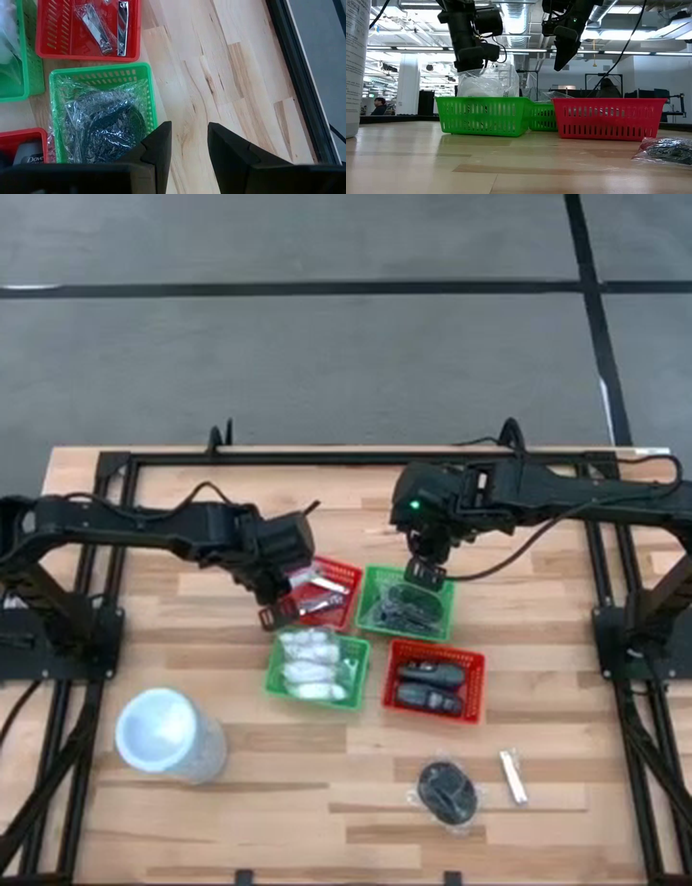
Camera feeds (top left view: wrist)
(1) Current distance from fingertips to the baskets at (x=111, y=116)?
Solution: approx 122 millimeters
